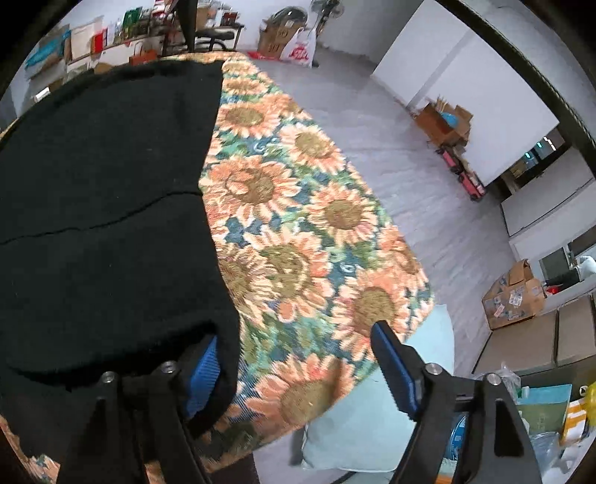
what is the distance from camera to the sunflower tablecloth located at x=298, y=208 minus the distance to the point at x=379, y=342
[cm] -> 11.0
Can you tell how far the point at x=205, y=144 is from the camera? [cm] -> 19.5
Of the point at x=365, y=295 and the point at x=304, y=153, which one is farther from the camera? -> point at x=304, y=153
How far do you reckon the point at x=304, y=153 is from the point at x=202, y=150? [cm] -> 11.3
